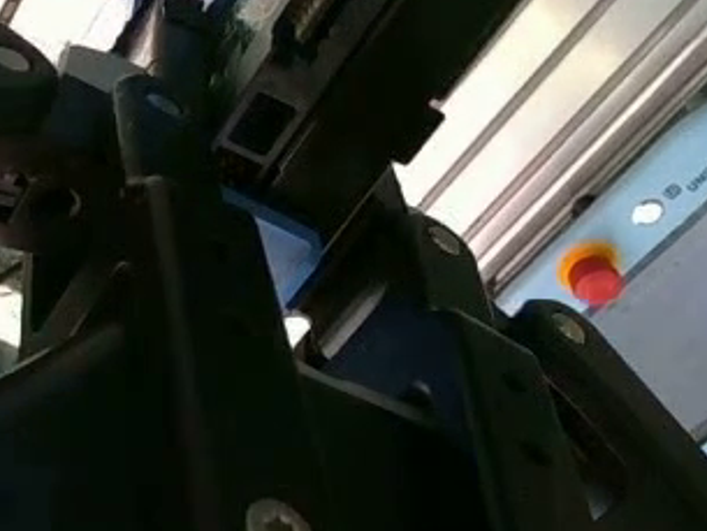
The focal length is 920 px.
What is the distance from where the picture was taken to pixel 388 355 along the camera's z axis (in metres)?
0.12

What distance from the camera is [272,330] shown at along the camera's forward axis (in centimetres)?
8.6

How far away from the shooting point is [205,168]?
4.15 inches

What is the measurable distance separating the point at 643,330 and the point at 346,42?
560mm

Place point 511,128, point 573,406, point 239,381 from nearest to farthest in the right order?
point 239,381 < point 573,406 < point 511,128

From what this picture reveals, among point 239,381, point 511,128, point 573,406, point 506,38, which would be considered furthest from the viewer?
point 511,128

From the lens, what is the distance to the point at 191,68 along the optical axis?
0.13m

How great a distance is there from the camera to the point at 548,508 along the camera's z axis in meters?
0.09

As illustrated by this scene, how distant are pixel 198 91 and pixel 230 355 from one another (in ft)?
0.20

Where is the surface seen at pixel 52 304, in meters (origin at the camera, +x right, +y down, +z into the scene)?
(-0.035, 0.005, 0.104)

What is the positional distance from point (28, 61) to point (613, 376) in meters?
0.08

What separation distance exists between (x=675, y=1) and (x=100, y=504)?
0.52 meters

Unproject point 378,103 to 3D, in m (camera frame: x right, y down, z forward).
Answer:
(0.003, -0.021, 0.121)

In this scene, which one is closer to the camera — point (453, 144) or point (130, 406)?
point (130, 406)

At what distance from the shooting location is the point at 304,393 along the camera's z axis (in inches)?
3.26

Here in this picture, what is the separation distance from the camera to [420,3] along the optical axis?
4.45 inches

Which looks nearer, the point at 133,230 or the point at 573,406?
the point at 133,230

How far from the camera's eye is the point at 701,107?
0.54 meters

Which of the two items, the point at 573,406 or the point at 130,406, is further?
the point at 573,406

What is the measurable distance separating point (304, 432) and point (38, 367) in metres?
0.02

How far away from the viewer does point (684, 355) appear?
0.66 m

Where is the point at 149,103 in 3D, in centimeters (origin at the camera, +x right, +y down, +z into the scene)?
(-2.6, -2.0, 11.3)

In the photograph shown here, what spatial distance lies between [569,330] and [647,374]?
22.41 inches
